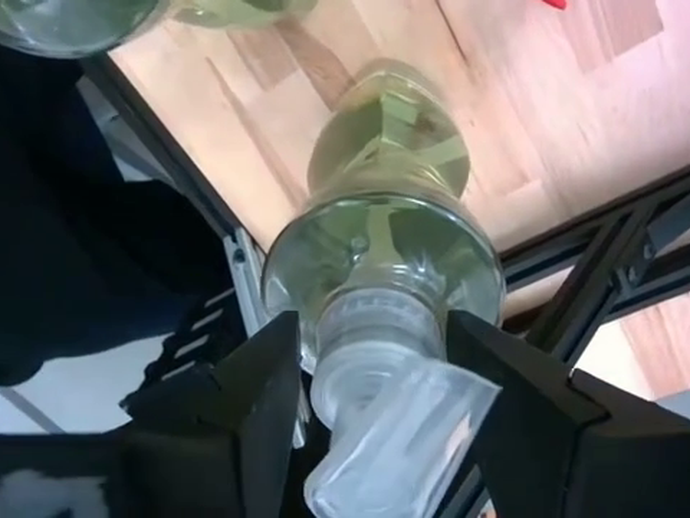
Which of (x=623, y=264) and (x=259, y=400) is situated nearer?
(x=259, y=400)

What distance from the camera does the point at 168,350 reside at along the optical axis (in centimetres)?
49.8

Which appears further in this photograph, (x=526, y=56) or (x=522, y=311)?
(x=522, y=311)

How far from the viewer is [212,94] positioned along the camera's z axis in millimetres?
284

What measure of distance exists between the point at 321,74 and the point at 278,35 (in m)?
0.032

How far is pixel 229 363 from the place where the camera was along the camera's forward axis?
0.254 ft

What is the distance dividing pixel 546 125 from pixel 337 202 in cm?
20.6

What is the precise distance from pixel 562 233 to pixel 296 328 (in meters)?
0.255

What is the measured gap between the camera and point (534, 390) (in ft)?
0.226

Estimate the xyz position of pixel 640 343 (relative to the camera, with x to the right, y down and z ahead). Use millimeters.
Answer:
(220, 63, 346)

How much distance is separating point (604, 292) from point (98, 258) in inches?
21.96

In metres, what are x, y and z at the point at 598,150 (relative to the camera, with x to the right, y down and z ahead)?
(0.154, -0.066, 0.281)

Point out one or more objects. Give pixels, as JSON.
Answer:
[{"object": "clear yellow-green pump bottle", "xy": [384, 259]}]

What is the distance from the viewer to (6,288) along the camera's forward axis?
1.846 ft

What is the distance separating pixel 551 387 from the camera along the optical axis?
0.224 feet

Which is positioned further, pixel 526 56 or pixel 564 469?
pixel 526 56

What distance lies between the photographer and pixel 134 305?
0.611 metres

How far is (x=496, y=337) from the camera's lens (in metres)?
0.089
